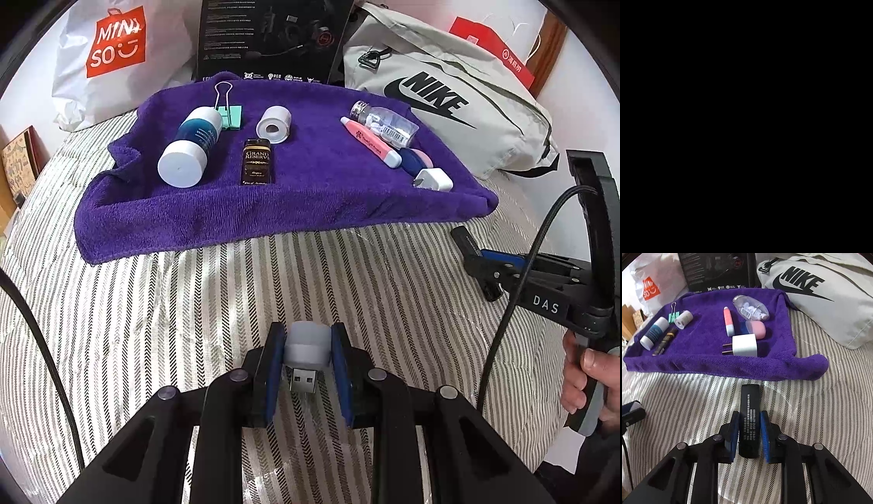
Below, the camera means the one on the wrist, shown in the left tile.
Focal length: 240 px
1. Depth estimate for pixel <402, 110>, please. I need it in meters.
about 0.258 meters
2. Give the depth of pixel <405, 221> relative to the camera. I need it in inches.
about 7.3 inches
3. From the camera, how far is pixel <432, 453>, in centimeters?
about 5.1 centimeters
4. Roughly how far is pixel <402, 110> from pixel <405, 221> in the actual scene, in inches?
about 8.0 inches
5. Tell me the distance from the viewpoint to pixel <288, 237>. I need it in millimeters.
about 157 millimeters
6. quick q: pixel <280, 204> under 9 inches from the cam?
yes
